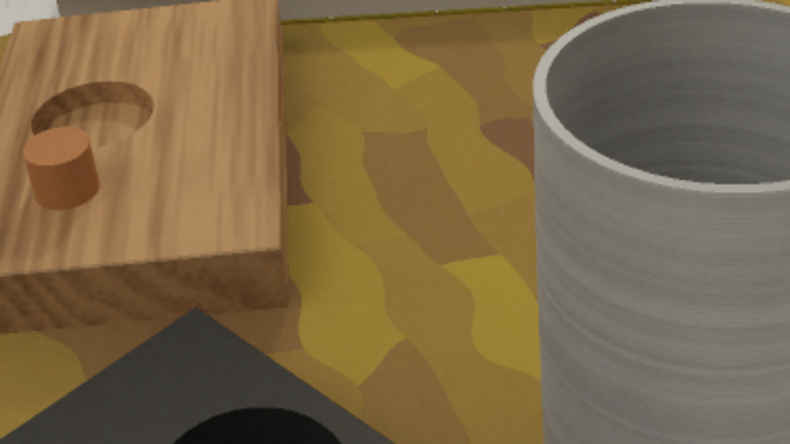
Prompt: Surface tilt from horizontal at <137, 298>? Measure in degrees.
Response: Approx. 90°.

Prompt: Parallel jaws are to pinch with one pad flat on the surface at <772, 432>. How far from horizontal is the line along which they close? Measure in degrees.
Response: Approx. 1°.

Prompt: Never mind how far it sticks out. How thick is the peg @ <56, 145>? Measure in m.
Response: Approx. 0.016 metres.

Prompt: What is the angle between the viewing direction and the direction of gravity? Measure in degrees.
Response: Approx. 52°.

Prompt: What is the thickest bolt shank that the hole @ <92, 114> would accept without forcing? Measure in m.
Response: Approx. 0.032 metres.

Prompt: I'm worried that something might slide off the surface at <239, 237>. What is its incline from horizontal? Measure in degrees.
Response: Approx. 0°.

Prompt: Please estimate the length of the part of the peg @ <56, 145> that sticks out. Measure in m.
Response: Approx. 0.013 metres.

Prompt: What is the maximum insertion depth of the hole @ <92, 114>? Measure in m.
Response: Approx. 0.007 metres.

